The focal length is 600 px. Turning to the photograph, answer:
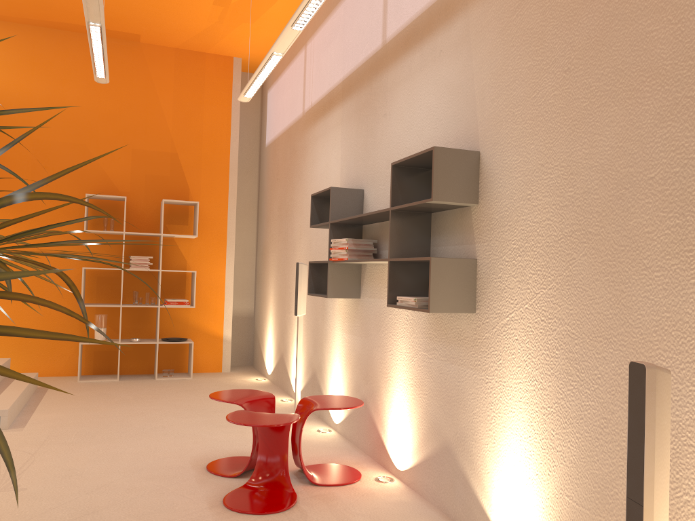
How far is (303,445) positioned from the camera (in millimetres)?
4287

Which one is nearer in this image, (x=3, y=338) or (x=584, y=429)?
(x=584, y=429)

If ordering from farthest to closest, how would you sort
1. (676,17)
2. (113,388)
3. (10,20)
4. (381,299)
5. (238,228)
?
(238,228) → (10,20) → (113,388) → (381,299) → (676,17)

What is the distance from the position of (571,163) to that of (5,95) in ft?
20.8

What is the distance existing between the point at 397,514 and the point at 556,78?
7.30 feet

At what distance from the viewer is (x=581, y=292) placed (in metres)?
2.25

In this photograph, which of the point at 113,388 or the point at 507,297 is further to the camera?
the point at 113,388

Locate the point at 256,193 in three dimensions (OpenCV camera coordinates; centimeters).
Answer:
(-121, -88, 795)

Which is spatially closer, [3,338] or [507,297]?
[507,297]

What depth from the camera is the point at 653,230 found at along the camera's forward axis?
1.95 m

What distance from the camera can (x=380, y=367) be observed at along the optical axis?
3955 millimetres

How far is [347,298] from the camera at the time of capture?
4.30 m

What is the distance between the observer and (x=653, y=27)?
1.99 meters

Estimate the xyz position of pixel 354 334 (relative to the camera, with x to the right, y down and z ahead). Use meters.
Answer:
(0.05, 0.54, 4.42)

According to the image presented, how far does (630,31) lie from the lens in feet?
6.82

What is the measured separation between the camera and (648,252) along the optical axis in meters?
1.97

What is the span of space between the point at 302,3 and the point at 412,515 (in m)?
2.94

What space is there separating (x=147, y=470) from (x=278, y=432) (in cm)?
91

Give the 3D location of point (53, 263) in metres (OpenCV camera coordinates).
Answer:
(-3.24, 0.03, 6.65)

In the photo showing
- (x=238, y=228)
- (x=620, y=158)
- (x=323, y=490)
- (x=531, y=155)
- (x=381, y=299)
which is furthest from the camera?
(x=238, y=228)

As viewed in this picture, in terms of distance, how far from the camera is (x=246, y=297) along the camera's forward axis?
7891 mm

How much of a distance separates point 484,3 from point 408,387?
6.97 ft

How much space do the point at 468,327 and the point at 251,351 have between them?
17.5 ft
